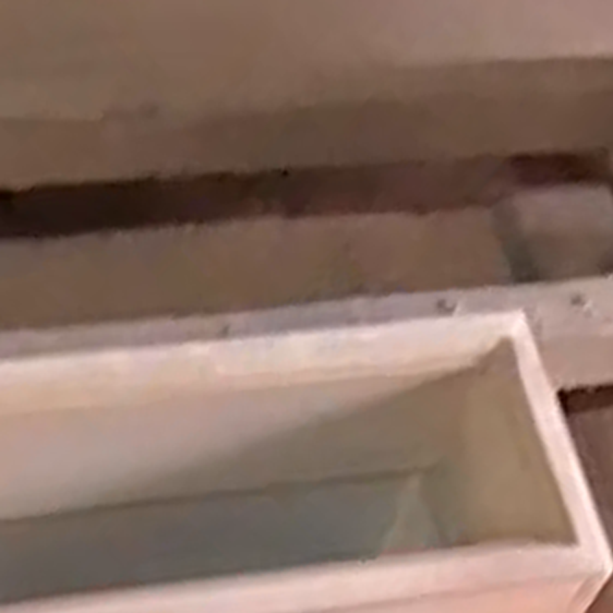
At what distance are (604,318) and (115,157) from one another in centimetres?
30.8

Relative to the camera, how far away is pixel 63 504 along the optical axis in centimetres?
77.2

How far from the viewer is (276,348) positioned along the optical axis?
2.297ft

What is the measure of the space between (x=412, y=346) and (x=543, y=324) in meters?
0.098

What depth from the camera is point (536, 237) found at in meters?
1.028

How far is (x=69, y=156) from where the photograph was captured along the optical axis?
867mm

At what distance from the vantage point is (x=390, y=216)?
3.605 ft

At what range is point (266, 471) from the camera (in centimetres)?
79.4

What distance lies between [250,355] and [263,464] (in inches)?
4.27

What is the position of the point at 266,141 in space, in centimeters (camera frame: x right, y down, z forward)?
(-2.5, -10.2, 88.9)

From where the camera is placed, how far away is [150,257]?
3.475 feet

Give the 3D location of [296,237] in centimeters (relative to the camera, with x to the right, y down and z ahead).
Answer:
(-0.8, -5.2, 108.1)

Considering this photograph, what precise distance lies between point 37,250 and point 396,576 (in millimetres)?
485

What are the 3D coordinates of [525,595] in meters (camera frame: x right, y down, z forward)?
(0.103, 0.137, 0.673)

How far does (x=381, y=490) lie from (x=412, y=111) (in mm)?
235

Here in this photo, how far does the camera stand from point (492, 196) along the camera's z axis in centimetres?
112.5

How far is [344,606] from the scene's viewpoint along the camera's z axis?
2.094ft

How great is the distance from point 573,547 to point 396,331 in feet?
0.456
